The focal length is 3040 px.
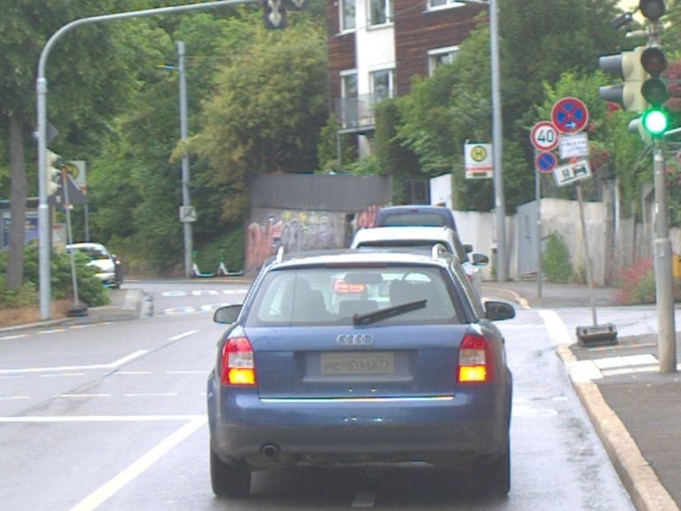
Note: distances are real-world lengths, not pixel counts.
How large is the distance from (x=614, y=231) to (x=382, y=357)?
2162 inches

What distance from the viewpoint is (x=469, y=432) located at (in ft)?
53.5

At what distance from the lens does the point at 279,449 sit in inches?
643

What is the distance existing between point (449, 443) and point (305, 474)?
2.69 feet

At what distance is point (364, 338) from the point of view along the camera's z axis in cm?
1638

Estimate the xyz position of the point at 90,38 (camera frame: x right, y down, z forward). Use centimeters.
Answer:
(-494, -427, 5993)

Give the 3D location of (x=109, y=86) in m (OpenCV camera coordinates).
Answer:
(-4.66, -3.38, 61.15)

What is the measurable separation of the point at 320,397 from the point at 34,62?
43.8m

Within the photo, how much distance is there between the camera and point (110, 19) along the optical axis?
57.3m

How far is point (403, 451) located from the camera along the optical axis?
16283 mm

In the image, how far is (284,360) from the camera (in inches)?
643

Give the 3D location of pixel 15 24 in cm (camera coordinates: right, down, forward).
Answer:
(-640, -453, 5972)

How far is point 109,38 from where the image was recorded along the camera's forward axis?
60097 millimetres

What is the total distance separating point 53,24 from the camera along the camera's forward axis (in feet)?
196

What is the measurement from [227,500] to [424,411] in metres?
2.12

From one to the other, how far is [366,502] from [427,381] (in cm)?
124

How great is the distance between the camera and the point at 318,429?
1625cm
